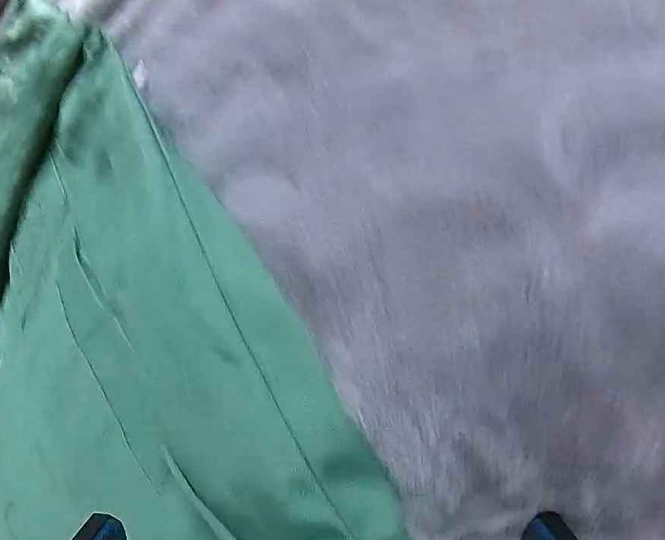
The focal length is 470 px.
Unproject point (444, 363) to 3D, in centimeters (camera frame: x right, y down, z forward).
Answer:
(2.7, 2.2, 11.0)

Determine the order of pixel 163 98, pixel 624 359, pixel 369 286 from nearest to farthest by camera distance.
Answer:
pixel 624 359 → pixel 369 286 → pixel 163 98

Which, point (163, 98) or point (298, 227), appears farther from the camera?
point (163, 98)

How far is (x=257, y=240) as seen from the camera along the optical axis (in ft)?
0.468

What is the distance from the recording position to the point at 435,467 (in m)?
0.108

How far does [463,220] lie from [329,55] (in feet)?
0.225

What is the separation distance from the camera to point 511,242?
4.07 inches

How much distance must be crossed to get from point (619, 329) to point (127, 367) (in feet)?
0.552

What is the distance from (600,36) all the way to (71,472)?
280 mm

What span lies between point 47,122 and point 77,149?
52mm

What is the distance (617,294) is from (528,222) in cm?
2.6

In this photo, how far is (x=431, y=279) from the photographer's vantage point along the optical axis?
11.3 centimetres

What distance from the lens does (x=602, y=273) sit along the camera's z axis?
9.0cm

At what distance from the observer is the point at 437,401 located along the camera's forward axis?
0.110 m

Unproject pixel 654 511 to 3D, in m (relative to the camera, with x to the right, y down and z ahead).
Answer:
(0.078, 0.051, 0.082)

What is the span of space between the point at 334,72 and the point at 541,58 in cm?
6.0

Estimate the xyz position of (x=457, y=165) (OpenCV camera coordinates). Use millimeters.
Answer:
(30, -26, 110)

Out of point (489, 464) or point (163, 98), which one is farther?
point (163, 98)

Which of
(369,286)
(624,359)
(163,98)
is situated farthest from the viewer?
(163,98)

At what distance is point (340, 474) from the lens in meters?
0.114

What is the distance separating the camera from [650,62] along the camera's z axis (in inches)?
3.30

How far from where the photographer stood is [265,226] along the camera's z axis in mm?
142
